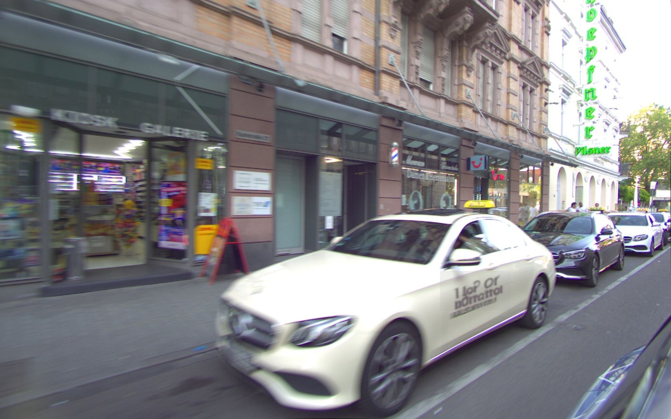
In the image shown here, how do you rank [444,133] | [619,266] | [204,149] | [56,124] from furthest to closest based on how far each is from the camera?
[444,133] > [619,266] > [204,149] > [56,124]

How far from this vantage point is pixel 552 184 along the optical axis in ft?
61.4

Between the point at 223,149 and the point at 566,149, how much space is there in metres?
21.4

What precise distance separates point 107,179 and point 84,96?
8.92 metres

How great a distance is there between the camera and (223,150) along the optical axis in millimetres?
6540

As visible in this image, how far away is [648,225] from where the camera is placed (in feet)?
38.8

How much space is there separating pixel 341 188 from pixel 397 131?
2708 millimetres

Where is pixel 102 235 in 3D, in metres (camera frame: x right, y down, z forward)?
(-5.02, 0.63, 7.60)

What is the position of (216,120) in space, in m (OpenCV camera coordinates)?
(-2.16, -1.55, 6.56)

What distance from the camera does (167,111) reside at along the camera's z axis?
19.7 feet

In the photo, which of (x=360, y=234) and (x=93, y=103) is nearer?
(x=360, y=234)

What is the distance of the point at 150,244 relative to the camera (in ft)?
22.0

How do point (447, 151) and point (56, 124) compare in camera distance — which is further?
point (447, 151)

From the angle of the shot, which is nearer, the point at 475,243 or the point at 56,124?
the point at 475,243

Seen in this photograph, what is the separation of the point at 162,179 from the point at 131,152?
18.1ft

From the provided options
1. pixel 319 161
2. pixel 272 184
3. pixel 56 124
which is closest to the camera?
pixel 56 124

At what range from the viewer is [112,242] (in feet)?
26.0

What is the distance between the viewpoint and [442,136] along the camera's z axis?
11.7m

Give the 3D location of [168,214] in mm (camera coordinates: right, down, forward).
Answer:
(-3099, 164, 6609)

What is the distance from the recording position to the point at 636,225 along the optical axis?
11986 millimetres

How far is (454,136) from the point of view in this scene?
12.2 meters

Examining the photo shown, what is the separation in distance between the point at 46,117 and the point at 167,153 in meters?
2.05

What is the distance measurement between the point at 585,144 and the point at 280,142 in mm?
22407
